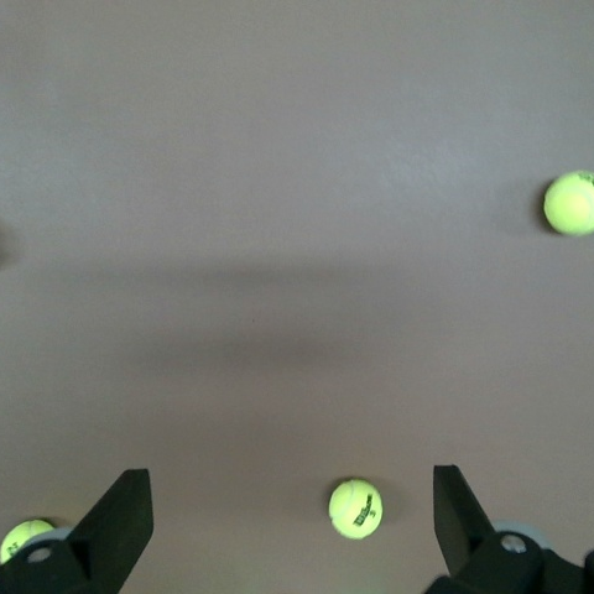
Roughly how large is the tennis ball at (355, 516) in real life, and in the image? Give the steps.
Actual span: about 7.0 cm
Opposite edges: (355, 479), (355, 538)
Apparent span = 538 - 479 = 59 px
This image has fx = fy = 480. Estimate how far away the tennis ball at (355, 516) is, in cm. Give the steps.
Distance from the camera = focal length * actual span / apparent span = 480 * 7.0 / 59 = 56.9 cm
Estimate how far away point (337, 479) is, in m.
0.650
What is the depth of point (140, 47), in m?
0.561
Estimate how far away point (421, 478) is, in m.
0.640
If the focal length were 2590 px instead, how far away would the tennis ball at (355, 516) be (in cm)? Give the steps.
Distance from the camera = focal length * actual span / apparent span = 2590 * 7.0 / 59 = 307.3 cm
